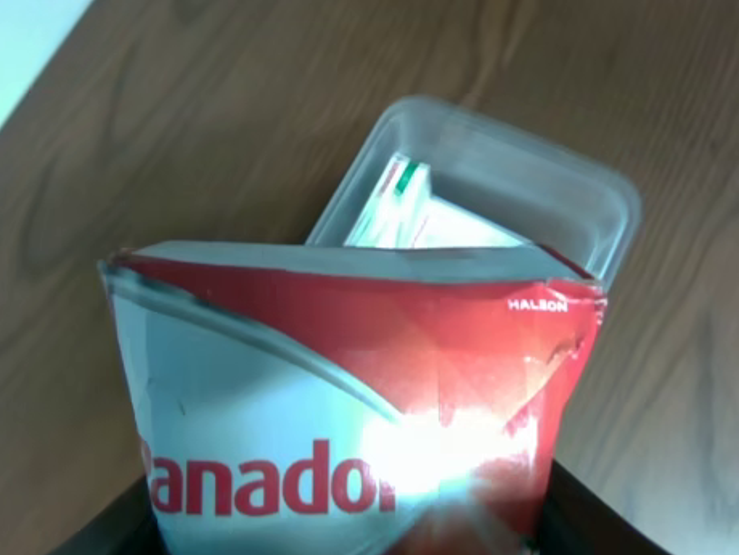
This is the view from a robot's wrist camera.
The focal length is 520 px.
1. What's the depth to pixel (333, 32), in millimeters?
Maybe 409mm.
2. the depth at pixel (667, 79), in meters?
0.365m.
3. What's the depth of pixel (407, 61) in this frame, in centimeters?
Around 39.4cm.
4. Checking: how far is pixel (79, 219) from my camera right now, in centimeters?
38.9cm, roughly.
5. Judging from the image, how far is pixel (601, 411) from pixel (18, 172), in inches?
18.2in or so.
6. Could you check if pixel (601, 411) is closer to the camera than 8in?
no
